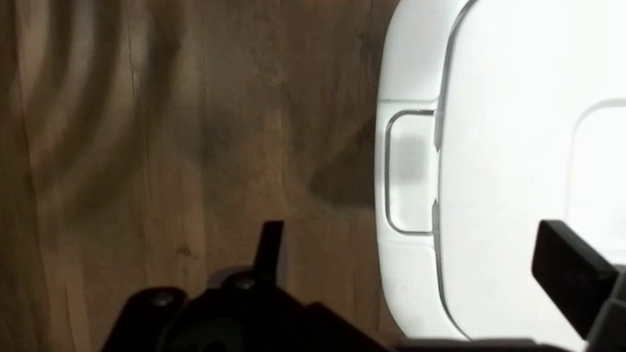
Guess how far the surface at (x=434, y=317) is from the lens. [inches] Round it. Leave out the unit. 13
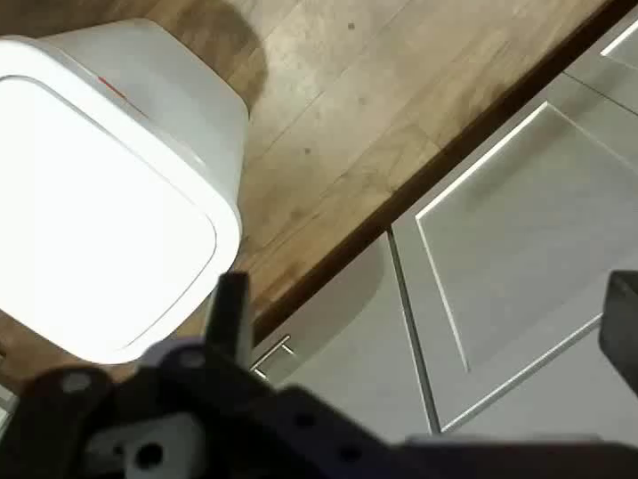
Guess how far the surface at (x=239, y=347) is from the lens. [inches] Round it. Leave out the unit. 5
